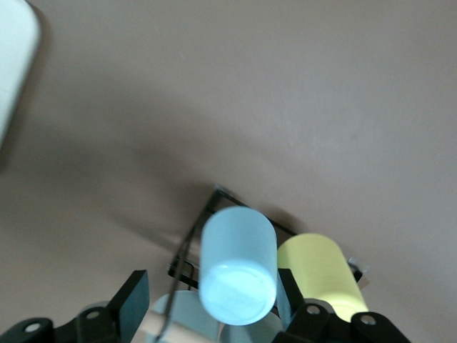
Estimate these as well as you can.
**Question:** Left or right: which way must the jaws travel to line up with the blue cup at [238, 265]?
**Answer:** Should be right.

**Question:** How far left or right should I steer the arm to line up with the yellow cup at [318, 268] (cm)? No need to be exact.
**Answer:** Best guess: 9 cm right.

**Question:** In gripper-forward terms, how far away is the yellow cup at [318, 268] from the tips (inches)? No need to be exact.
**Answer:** 3 in forward.

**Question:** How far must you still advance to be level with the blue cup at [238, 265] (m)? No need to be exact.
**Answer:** Around 0.04 m forward.

